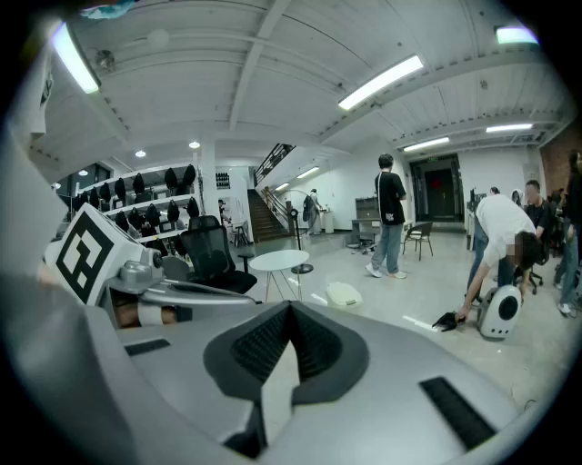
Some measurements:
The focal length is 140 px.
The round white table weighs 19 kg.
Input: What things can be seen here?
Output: A gripper, a black-and-white marker, a round white table, chairs, shelves, a staircase, ceiling lights and several people.
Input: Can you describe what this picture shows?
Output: A fisheye view past a gripper shows a bright, open indoor space with a small round white table, black chairs, shelves of dark items, a staircase and several people, one of them bending over near a white device on the floor.
Input: Relative to the camera, is the surface at (319,212) nearer than the point at (345,293)?
Output: No
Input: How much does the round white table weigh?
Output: 19 kg
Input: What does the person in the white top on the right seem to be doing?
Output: Bending down to handle a dark object near the floor
